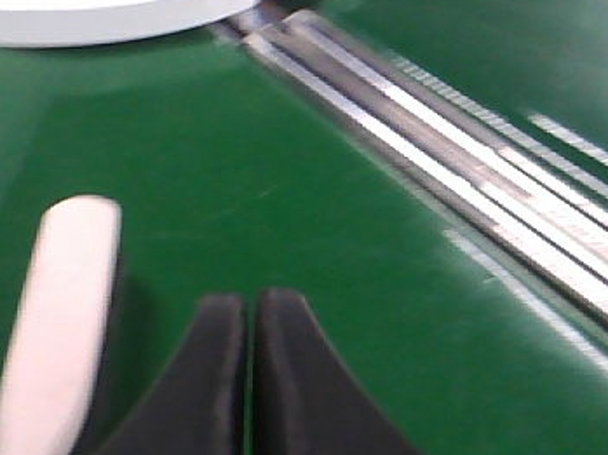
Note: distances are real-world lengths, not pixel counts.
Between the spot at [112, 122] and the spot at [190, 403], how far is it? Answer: around 50.9 centimetres
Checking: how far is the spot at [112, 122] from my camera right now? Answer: around 57.6 centimetres
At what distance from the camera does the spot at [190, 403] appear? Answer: around 8.9 centimetres
